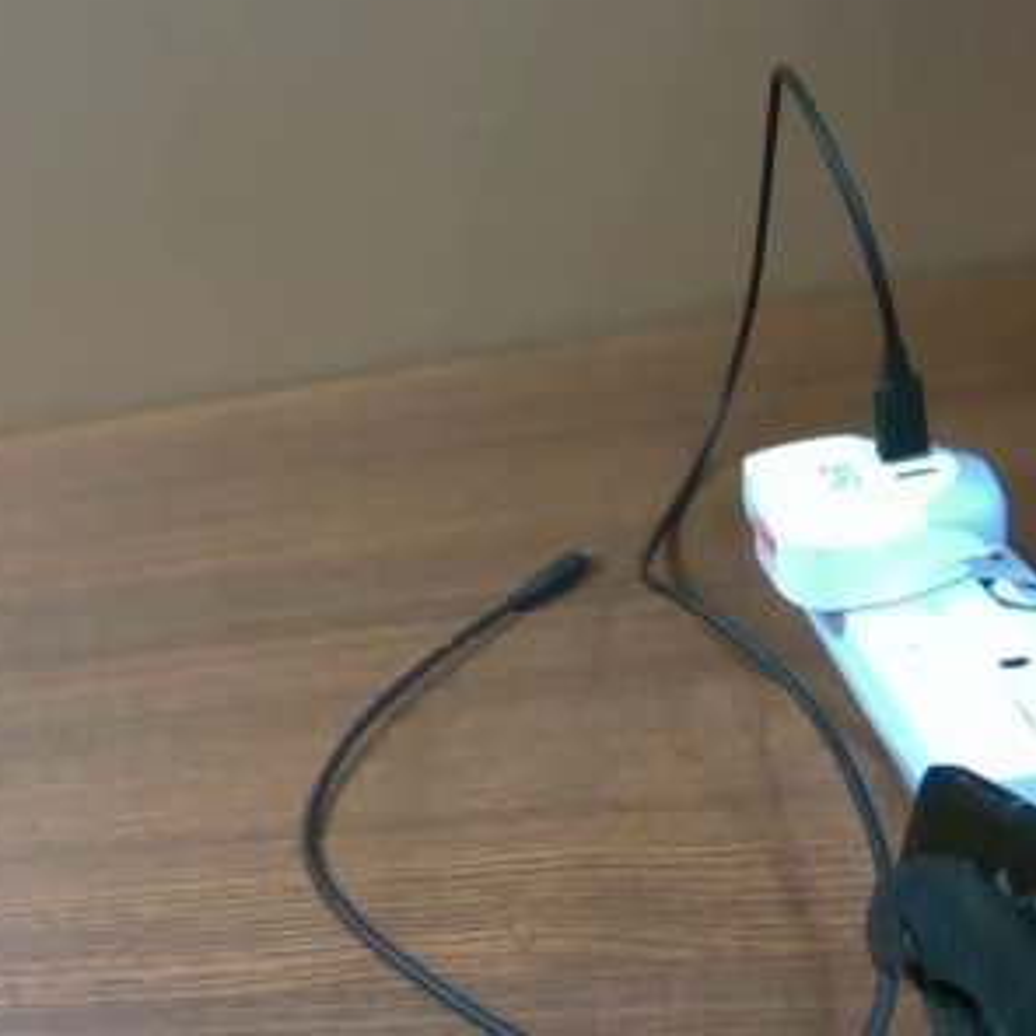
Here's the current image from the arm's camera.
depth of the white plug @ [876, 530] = 33.0 centimetres
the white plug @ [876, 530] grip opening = 5.1 centimetres
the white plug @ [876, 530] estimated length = 7.1 centimetres
